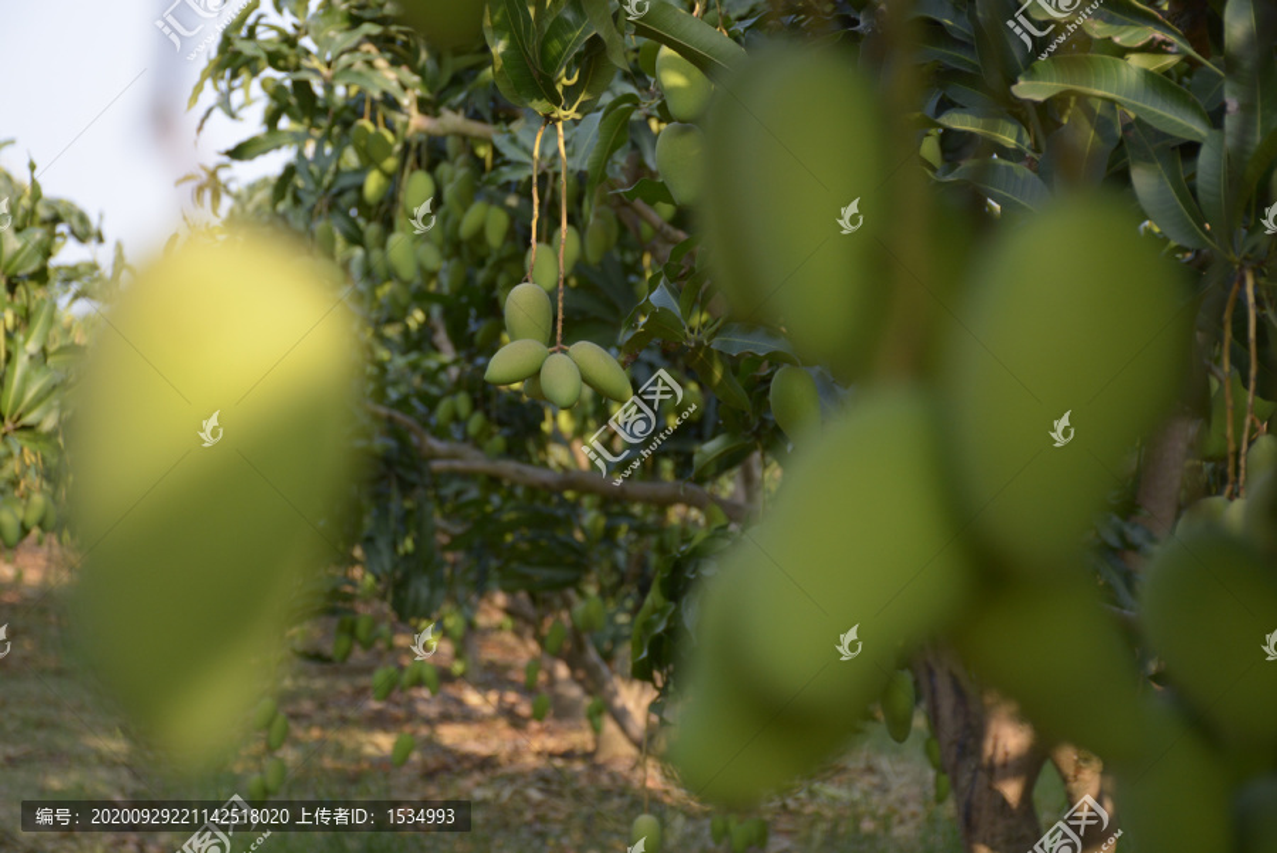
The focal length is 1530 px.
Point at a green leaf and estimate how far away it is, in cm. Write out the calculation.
Pixel: (1118, 90)
Opposite edges: (1029, 67), (1209, 119)
Apparent size = √((1209 − 1029)² + (119 − 67)²) = 187 px
Real size ≈ 22.2 cm
Depth = focal length × real size / apparent size = 1530 × 22.2 / 187 = 181.6 cm
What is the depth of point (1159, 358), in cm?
149.2
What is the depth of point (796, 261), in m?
1.506
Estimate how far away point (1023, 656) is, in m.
1.494
